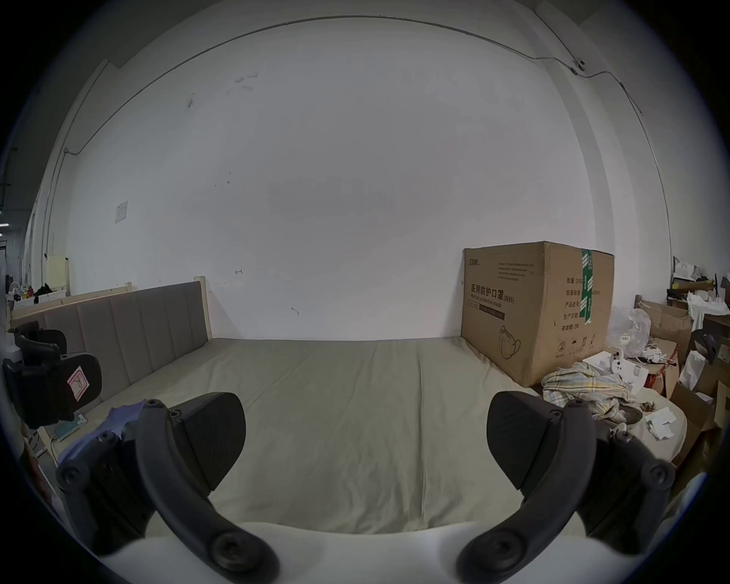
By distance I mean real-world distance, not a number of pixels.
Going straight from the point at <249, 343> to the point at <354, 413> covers 792 mm.
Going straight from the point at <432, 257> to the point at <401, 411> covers 804 mm.
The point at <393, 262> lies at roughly 1107 mm from the camera.
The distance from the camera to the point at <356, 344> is 1088 mm.
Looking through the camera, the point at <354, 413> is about 545 mm away.
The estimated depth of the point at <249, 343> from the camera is 1058 mm.
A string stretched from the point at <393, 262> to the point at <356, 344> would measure 461 mm.
